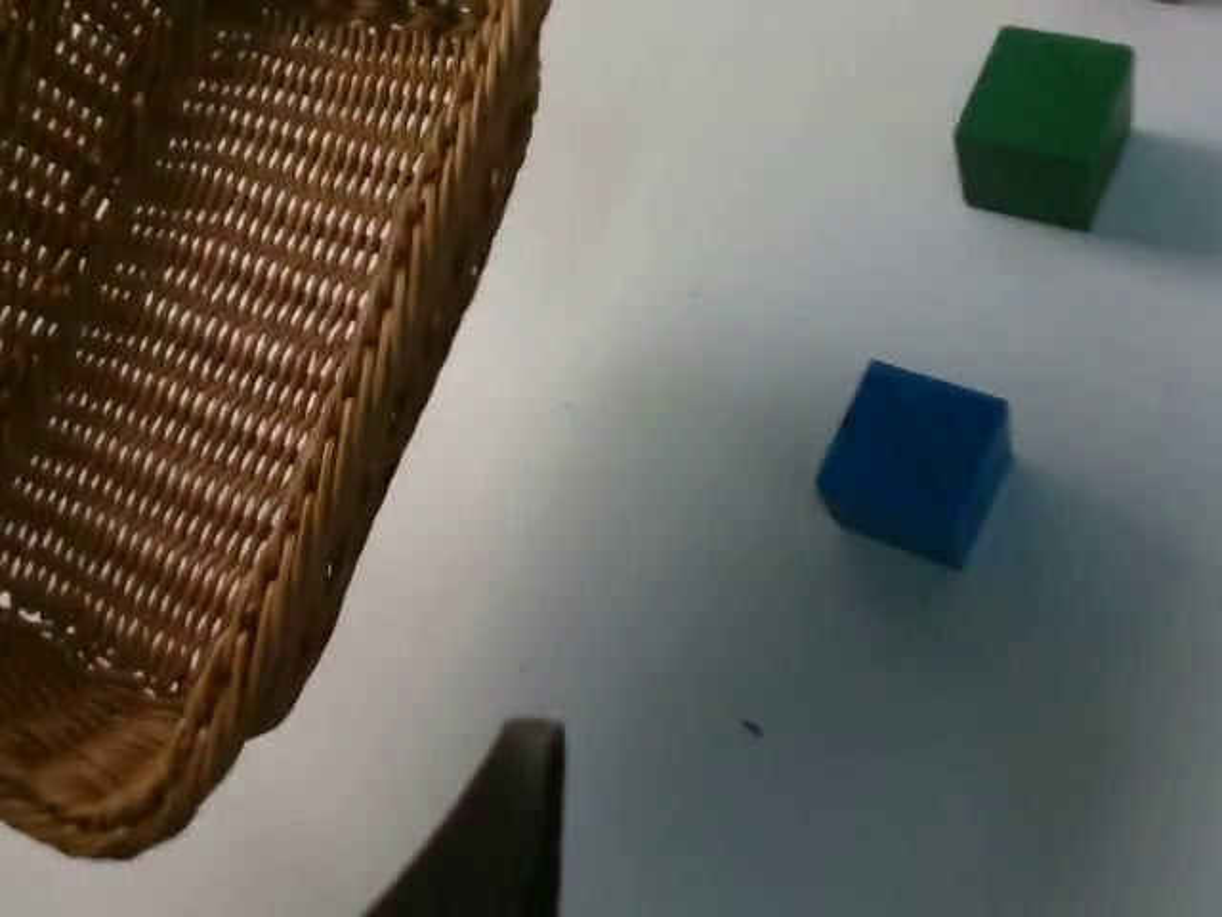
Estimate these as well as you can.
the blue cube near <915, 461> span across - 6.3 centimetres.
distance from the green cube near <1047, 123> to the blue cube near <915, 461> - 13.8 centimetres.
